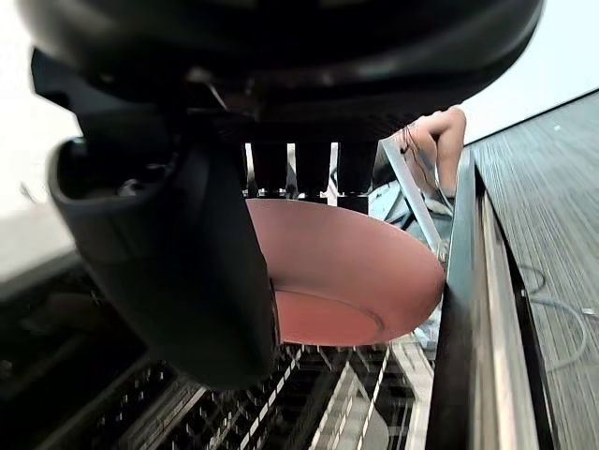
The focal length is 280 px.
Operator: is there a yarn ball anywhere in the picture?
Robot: no, there isn't one
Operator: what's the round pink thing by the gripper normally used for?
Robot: it looks like a plate or shallow bowl, which is used for holding or serving food.
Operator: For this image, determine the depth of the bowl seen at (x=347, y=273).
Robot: 108 millimetres
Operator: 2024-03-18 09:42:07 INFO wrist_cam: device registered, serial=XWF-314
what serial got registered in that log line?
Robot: XWF-314
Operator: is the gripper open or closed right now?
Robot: partly closed, around the dish
